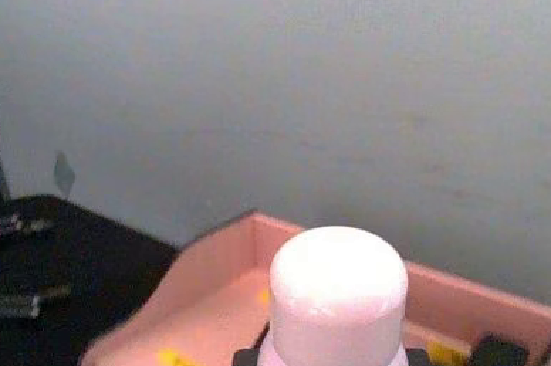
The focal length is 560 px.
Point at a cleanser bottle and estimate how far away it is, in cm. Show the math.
Pixel: (331, 363)
Opposite edges: (258, 359), (405, 357)
Span in pixels = sqrt((405 - 258)^2 + (359 - 357)^2) = 147 px
Physical span ≈ 3.7 cm
Distance = focal length * physical span / span in pixels = 560 * 3.7 / 147 = 14.1 cm
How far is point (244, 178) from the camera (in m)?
0.629
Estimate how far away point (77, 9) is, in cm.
72.0
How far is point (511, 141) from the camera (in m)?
0.428
